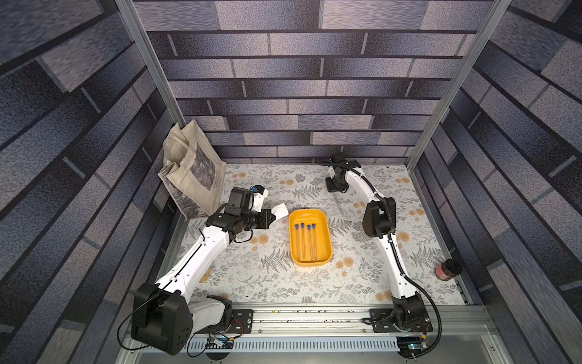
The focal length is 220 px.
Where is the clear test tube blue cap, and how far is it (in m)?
(296, 226), 0.988 m
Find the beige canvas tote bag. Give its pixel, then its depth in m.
(193, 173), 0.923 m
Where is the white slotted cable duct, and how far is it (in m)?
(389, 344), 0.720 m
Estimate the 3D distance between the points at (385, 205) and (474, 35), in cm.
69.3
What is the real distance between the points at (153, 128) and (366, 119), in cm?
93.6
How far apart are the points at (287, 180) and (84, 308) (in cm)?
86.2
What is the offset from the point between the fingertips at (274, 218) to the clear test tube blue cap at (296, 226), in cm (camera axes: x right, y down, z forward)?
8.5, 5.9, 16.5
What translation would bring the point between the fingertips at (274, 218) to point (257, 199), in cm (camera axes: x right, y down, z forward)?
-5.3, -7.6, -7.3
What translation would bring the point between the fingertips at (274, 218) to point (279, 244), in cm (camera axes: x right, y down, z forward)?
0.8, 12.7, 11.3
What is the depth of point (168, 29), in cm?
77.3
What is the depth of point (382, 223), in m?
0.724
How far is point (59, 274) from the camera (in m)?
0.519
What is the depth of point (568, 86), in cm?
53.3
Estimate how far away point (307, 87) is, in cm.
94.6
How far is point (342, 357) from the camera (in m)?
0.698
